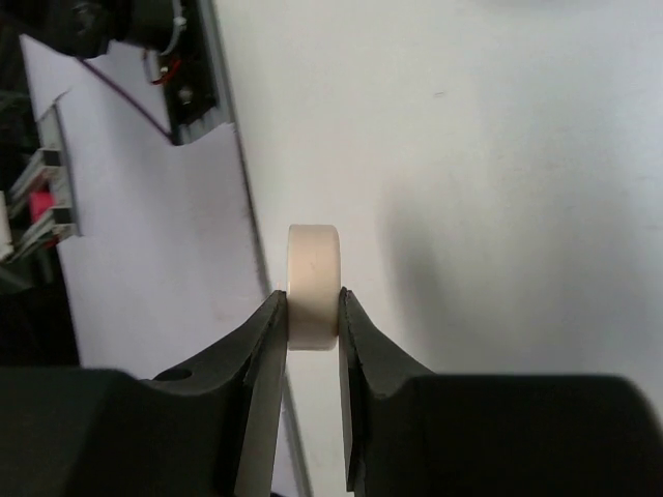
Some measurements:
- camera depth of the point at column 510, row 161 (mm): 234
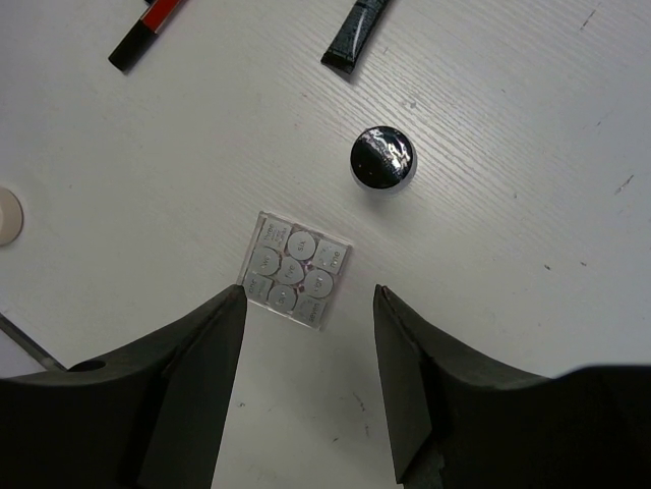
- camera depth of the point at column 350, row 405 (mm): 297
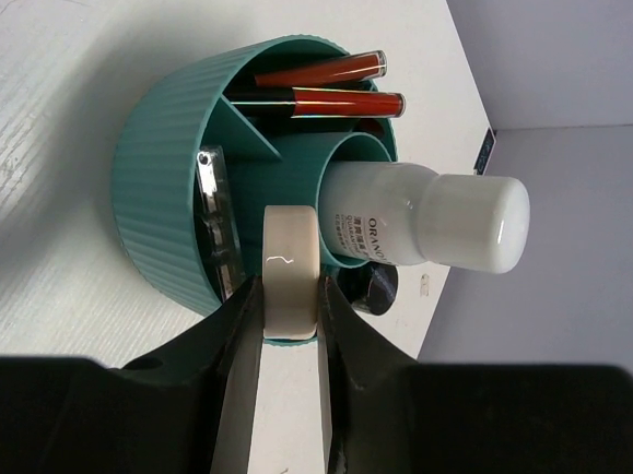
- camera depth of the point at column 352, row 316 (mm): 106
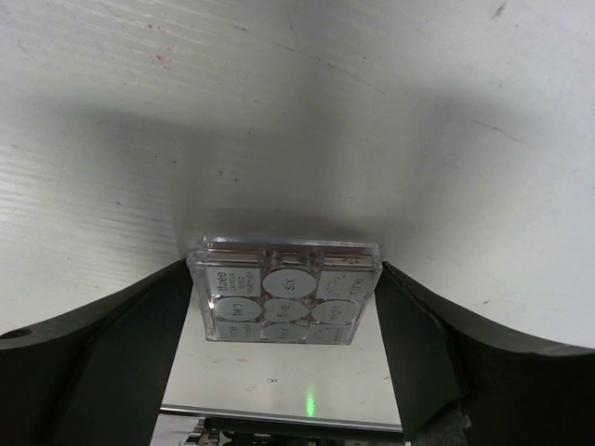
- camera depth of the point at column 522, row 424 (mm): 57
